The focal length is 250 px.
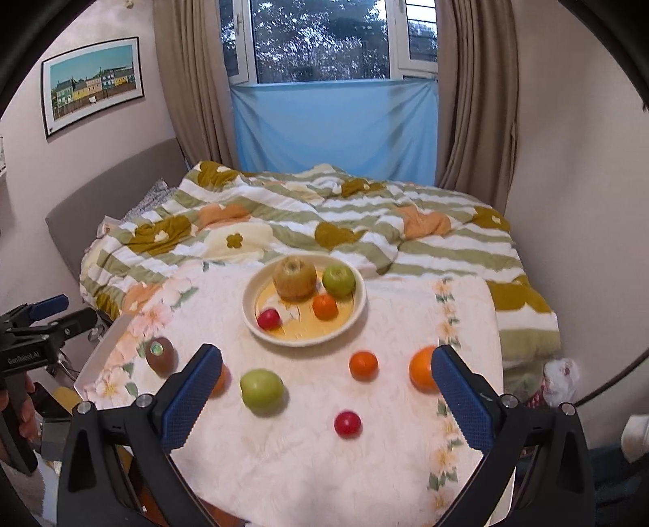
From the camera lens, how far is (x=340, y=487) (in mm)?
201

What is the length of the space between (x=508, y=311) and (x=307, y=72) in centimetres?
157.9

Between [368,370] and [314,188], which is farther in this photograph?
[314,188]

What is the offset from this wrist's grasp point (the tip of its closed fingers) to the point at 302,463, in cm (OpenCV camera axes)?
(-2.7, 17.7, 9.7)

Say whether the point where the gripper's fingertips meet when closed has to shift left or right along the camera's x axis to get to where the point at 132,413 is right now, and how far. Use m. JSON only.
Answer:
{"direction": "left", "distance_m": 0.063}

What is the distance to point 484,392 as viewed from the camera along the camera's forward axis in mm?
67

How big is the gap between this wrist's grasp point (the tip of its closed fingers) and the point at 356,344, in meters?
0.23

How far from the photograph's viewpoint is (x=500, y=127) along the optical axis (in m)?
0.90

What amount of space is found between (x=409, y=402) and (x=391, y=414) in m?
0.03

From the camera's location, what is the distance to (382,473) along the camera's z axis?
210 mm

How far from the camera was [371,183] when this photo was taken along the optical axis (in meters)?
1.22

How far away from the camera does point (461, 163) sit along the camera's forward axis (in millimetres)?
1133

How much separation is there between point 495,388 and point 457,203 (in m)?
1.00

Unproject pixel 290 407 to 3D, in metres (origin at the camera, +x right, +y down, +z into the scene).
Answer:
(-0.045, 0.165, 0.282)

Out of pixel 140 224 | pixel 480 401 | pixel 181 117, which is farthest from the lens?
pixel 181 117

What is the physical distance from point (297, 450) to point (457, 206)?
44.24 inches

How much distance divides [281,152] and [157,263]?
1.10m

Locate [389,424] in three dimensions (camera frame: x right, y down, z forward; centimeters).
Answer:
(7.7, 17.8, 25.6)

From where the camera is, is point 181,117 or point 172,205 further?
point 181,117

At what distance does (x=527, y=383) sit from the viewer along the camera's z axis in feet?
1.52

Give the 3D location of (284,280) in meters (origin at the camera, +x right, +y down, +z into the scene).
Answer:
(-0.063, 0.006, 0.384)

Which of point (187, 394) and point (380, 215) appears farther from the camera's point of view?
point (380, 215)

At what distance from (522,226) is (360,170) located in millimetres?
1022

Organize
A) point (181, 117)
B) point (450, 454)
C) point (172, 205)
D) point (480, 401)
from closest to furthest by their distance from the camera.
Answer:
point (480, 401)
point (450, 454)
point (172, 205)
point (181, 117)

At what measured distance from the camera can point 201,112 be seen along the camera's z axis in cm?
118.9

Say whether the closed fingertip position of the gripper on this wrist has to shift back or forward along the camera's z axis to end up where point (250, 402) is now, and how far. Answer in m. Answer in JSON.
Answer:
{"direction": "forward", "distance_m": 0.125}

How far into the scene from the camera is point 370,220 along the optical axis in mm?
926
